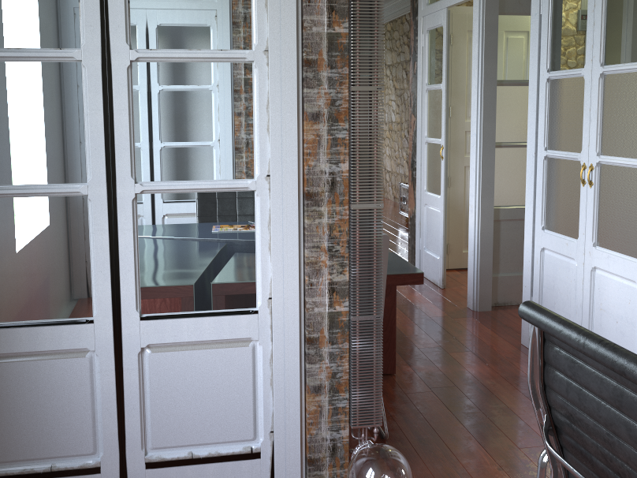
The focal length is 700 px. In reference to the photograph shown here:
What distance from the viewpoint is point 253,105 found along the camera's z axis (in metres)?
2.32

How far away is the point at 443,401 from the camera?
11.4 feet

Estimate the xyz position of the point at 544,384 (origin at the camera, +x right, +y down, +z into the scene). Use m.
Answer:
(0.47, 0.30, 1.48)

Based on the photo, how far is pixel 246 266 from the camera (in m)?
2.41

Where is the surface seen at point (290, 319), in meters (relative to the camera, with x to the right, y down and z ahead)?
(-0.10, 0.28, 2.45)

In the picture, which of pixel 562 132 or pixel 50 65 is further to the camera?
pixel 562 132

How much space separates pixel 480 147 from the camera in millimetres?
4781

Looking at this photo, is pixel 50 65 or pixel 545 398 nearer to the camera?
pixel 545 398

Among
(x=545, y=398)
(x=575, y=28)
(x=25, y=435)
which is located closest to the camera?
(x=545, y=398)

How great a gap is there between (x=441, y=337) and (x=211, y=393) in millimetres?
2267

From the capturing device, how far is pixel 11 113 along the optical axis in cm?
218

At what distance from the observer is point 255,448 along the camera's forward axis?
252cm

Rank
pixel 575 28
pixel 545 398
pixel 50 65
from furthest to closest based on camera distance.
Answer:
pixel 575 28, pixel 50 65, pixel 545 398

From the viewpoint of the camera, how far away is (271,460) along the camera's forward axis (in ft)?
8.33

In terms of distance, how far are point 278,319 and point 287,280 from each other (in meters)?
0.14

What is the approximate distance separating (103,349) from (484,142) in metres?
3.22

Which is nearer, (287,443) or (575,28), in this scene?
(287,443)

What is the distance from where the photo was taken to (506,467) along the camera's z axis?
2854 millimetres

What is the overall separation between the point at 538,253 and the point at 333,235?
2.04 m

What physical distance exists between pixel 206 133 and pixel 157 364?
0.80m

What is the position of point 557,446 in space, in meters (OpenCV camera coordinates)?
(0.51, 0.44, 1.53)

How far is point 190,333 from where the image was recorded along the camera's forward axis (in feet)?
7.88

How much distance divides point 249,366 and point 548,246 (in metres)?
2.16
